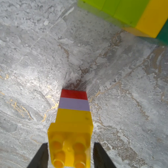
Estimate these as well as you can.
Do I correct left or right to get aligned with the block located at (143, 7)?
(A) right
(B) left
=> (A)
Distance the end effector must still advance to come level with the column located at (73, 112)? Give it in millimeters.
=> 20 millimeters
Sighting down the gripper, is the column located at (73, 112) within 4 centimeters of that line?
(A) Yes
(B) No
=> (A)
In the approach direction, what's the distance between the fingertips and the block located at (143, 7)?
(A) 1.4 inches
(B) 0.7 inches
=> (A)
